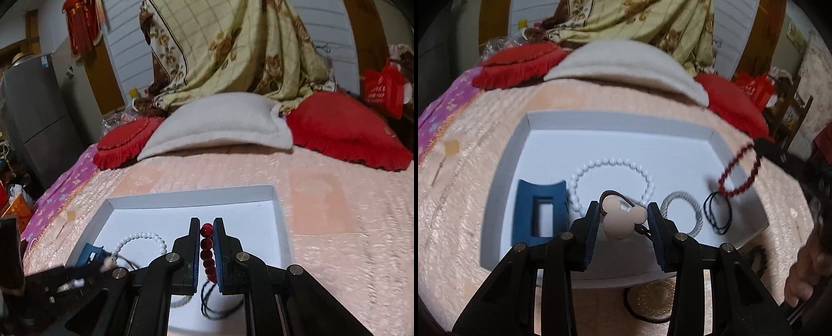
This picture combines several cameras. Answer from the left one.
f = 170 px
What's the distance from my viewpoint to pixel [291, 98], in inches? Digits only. 31.9
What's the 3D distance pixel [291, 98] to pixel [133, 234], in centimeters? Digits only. 94.9
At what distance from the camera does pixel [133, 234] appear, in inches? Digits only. 10.3
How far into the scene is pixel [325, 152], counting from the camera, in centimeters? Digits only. 32.4
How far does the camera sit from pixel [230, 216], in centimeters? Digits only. 25.8
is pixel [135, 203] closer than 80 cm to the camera Yes
